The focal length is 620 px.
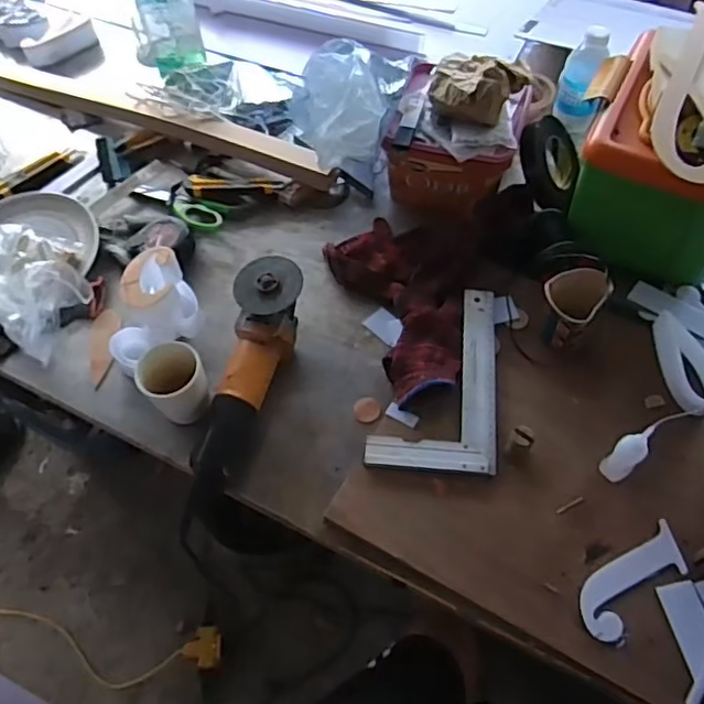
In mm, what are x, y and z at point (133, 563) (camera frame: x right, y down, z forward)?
(-482, 471, 1395)

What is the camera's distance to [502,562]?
0.656 metres

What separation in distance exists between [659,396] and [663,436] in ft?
0.161

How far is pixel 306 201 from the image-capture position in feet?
3.145

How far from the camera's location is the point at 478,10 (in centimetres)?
116.9

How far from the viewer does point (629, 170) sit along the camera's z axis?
0.702 m

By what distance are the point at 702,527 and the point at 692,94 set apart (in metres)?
0.497

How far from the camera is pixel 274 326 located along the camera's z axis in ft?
2.486

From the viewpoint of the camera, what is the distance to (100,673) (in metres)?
1.287

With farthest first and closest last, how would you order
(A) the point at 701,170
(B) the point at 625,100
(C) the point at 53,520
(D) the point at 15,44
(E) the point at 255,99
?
(C) the point at 53,520, (D) the point at 15,44, (E) the point at 255,99, (B) the point at 625,100, (A) the point at 701,170

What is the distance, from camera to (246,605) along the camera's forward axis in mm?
1333

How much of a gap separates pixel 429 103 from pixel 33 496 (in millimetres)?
1264

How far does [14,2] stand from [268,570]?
48.98 inches

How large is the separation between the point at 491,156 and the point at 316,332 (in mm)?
334

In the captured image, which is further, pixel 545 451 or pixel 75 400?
pixel 75 400

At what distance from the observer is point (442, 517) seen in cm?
68.3

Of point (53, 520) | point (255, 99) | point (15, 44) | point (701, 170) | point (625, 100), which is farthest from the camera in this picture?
point (53, 520)

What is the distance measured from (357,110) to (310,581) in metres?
0.993

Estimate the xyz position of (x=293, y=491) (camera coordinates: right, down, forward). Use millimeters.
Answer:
(-66, 161, 715)

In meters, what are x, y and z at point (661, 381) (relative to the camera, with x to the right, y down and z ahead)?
(0.382, 0.037, 0.750)

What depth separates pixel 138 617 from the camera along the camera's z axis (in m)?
1.336

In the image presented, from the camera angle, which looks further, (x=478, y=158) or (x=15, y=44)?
(x=15, y=44)
